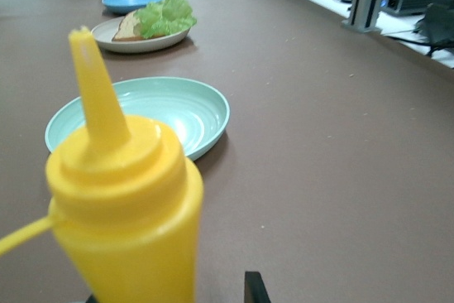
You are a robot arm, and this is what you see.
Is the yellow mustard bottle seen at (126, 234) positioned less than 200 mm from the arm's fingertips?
yes
